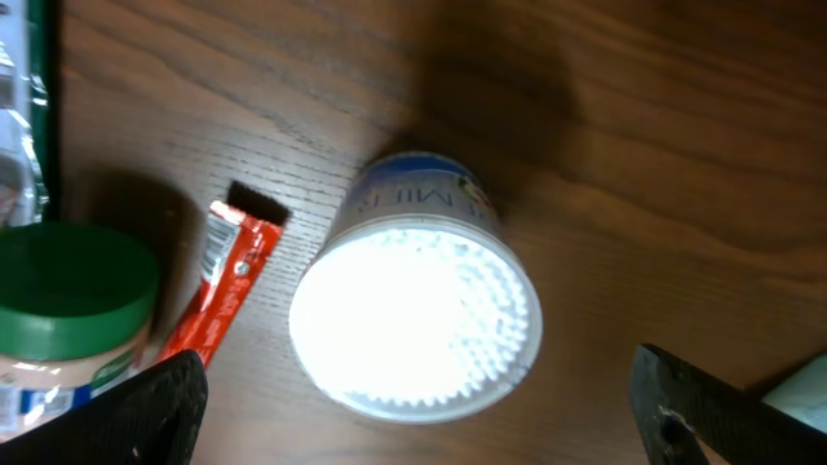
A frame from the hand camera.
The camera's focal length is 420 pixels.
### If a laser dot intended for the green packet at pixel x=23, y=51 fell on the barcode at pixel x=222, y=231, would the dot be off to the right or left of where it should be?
right

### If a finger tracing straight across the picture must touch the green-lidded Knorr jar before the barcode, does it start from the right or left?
left

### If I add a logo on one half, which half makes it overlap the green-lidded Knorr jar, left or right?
left

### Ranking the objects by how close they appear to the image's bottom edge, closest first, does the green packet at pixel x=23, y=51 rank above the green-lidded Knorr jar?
no

